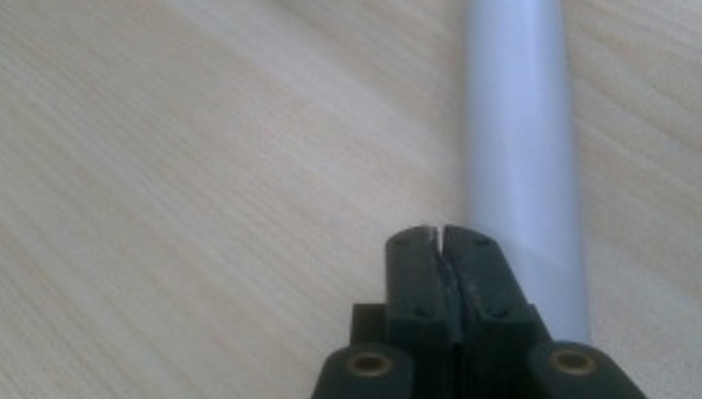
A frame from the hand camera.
Question: Give an estimate of the distance between the spot at pixel (402, 14) and the stick at pixel (520, 119). I need it in millimeters. Digits only.
Answer: 57

Question: Could you check which is nearer to the camera, the spot at pixel (402, 14) or the stick at pixel (520, 119)?
Answer: stick at pixel (520, 119)

Question: What distance separates the spot at pixel (464, 371) from the camera in millimeters? Digits only.
Answer: 77

Question: How far away from the viewer does the spot at pixel (407, 302) sit in millimeters? Digits only.
Answer: 80

